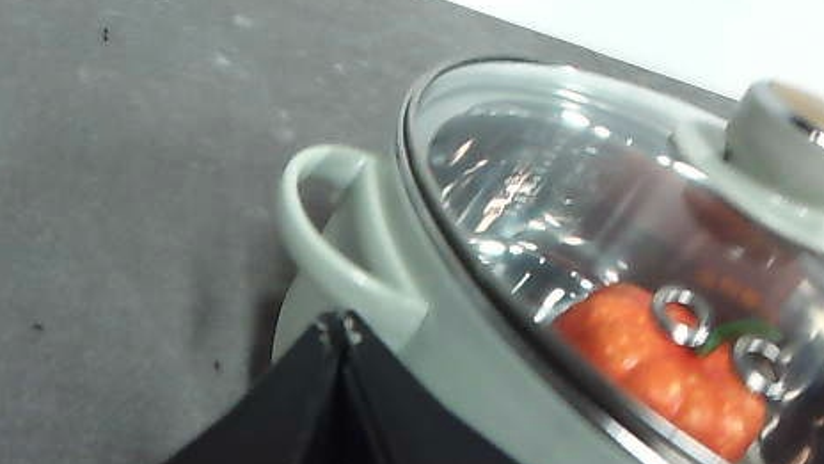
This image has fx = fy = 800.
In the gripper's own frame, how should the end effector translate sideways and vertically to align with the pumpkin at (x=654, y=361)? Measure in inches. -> The gripper should go 4.4 in to the right and 3.5 in down.
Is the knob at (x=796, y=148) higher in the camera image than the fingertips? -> Yes.
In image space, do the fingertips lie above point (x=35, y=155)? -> No.
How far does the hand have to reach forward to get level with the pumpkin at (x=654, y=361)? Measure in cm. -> Around 12.9 cm to go.
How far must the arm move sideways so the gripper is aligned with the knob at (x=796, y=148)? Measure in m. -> Close to 0.140 m to the right.
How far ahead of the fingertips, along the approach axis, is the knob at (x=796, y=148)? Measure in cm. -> Estimated 12.0 cm.
